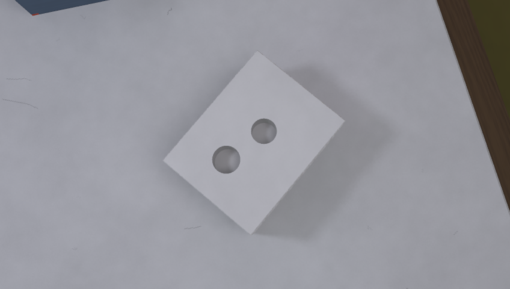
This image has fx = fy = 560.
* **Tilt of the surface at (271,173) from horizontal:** 0°
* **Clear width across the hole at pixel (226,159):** 1.9 cm
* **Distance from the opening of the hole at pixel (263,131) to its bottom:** 1.7 cm
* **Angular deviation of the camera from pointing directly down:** 8°
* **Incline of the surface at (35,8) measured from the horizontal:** 90°
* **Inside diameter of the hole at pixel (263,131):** 1.7 cm
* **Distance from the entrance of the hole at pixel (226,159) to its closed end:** 1.8 cm
